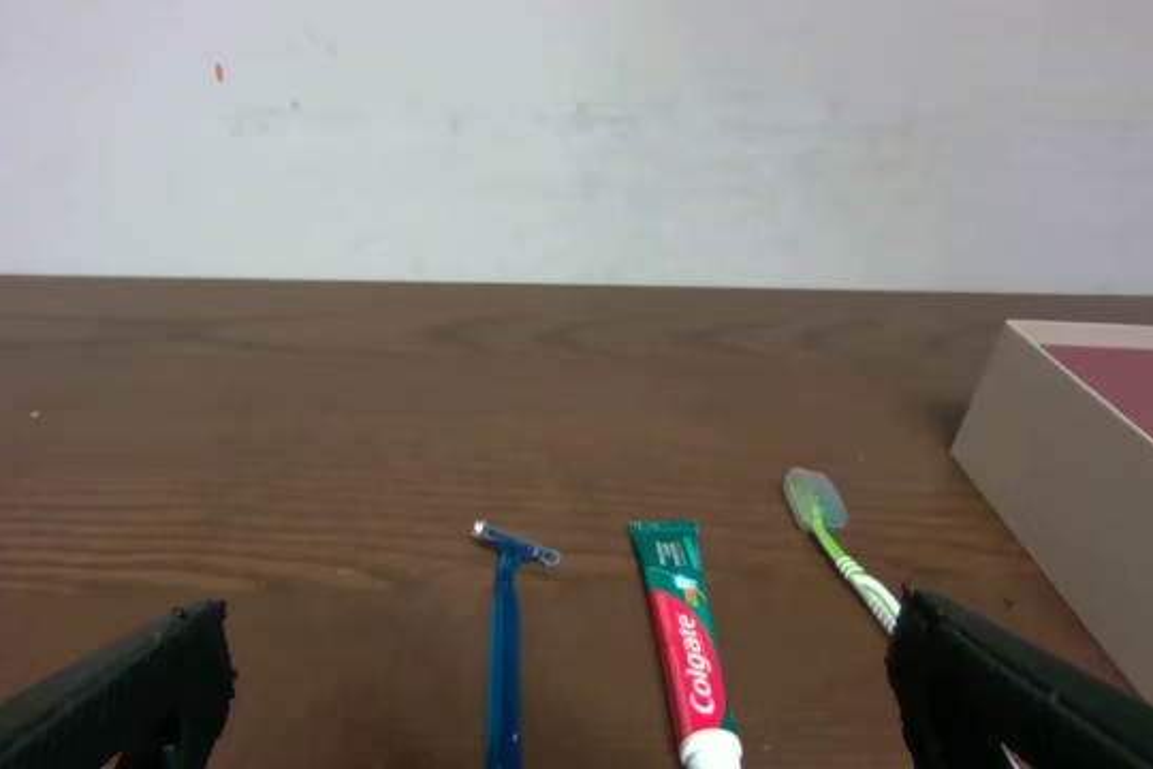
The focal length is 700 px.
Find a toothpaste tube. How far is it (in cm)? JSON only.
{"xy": [662, 537], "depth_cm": 34.2}
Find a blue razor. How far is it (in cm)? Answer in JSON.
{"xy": [515, 547], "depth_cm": 33.9}
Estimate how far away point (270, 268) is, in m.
0.606
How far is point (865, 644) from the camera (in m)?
0.303
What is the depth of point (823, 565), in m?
0.342
